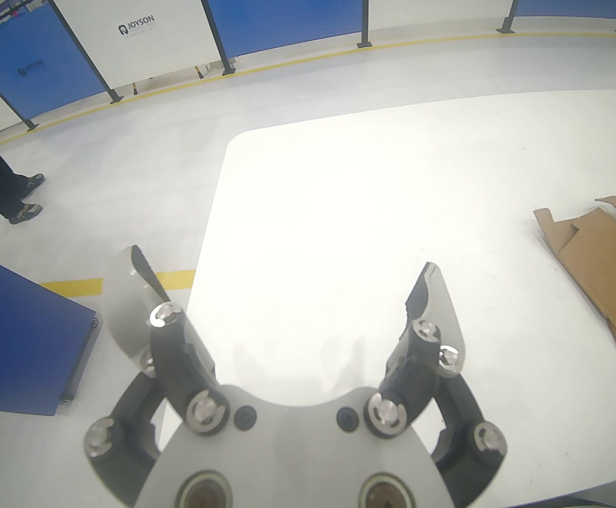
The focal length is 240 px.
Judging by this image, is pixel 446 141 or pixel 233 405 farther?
pixel 446 141

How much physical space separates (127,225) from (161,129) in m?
1.145

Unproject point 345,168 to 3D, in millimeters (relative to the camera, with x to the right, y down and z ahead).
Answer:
(64, -144, 409)

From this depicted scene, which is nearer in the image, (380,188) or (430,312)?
(430,312)

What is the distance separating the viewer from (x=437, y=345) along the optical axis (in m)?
0.080

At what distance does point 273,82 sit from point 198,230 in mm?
1786

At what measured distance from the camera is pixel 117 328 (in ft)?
0.256

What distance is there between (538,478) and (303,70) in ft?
9.467

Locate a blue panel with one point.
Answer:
(29, 338)

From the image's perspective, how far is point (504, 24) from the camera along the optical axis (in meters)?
2.189

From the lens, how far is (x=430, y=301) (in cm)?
9.5

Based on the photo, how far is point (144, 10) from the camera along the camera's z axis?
6.334 ft

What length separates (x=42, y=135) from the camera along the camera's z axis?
2.475 meters

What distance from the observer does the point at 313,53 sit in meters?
2.459

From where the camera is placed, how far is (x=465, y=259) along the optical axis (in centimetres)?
29.0

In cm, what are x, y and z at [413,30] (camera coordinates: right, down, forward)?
(106.6, -223.9, 230.1)

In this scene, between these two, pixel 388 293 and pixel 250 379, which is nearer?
pixel 250 379

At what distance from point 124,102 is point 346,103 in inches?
103.24
